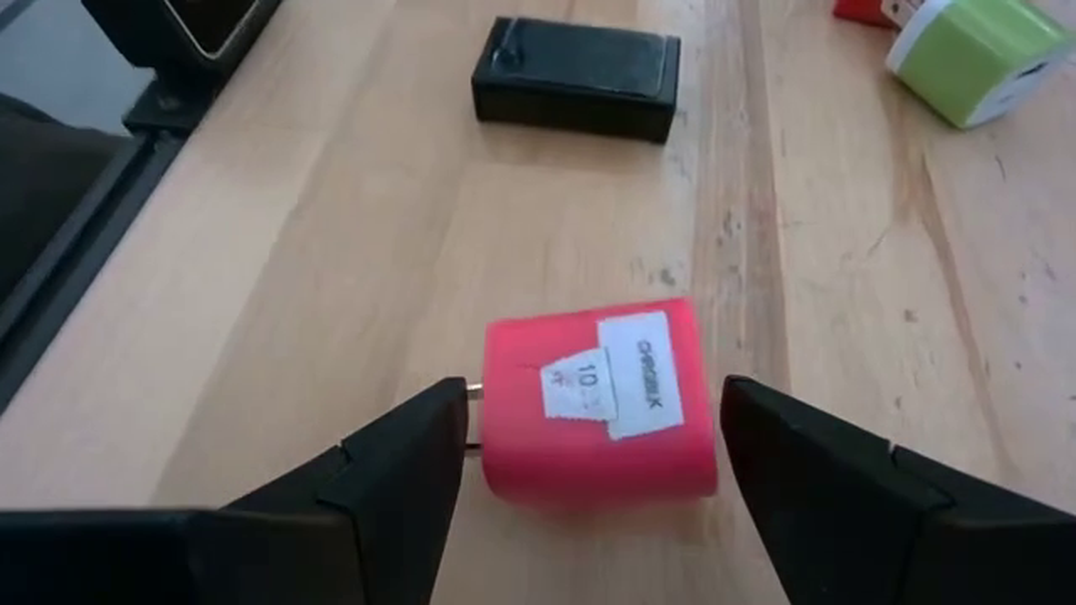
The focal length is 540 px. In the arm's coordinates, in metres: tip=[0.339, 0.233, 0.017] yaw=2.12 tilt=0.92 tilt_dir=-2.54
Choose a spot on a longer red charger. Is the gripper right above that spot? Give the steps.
Longer red charger: at (599, 436)
Going straight down, the gripper lands at: (594, 395)
Error right in the image ≈ 0.000 m
Error up in the image ≈ -0.013 m
Image right, in the arm's axes = (cos(yaw), sin(yaw)) = (cos(2.12), sin(2.12)) = (-0.522, 0.853)
Image up, in the arm's axes = (-sin(yaw), cos(yaw)) = (-0.853, -0.522)
Move = error right * image right + error up * image up = 0.000 * (-0.522, 0.853) + (-0.013) * (-0.853, -0.522) = (0.011, 0.007) m
Goal = tip + move = (0.339, 0.233) + (0.011, 0.007) = (0.350, 0.240) m
Distance to move = sqrt(0.011^2 + 0.007^2) = 0.013 m
Lined up (within 0.02 m)? 0.013 < 0.02, so yes
